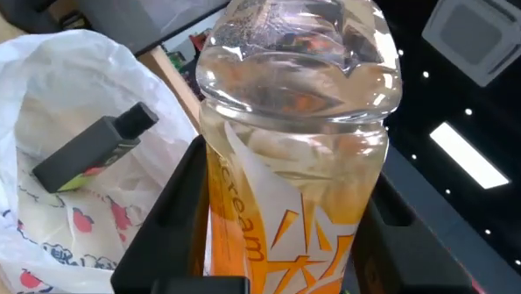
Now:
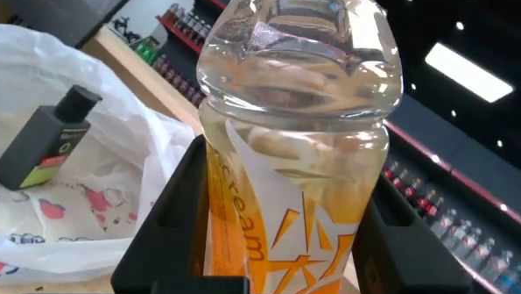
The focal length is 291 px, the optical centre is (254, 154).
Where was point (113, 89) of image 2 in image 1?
[168, 110]
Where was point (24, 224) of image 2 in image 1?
[57, 233]
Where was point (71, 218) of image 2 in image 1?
[97, 234]
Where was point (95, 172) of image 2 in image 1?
[120, 184]
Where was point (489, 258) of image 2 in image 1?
out of view
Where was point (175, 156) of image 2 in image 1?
hidden
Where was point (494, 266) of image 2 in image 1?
out of view
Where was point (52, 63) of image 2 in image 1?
[119, 74]
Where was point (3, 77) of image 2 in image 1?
[71, 78]
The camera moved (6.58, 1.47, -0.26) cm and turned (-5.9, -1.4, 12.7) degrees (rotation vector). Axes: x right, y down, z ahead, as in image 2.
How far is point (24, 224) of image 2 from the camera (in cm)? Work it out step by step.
Match in image 1: (57, 233)
Lens distortion: small
Without the rotation = (57, 233) rotated by (5.9, 1.4, -12.7) degrees = (90, 239)
Disparity in x = 90 - 24 = 66 px
Pixels from centre = 90 - 254 = -164 px
Depth = (focal length * move right - pixels from centre * move ahead) / disparity = (291 * 6.58 - (-164) * (-0.26)) / 66 = (1914.78 - 42.64) / 66 = 1872.14 / 66 = 28.4 cm
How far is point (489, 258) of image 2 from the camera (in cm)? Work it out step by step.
Match in image 1: out of view, so can't triangulate
Depth ~ 153.7 cm
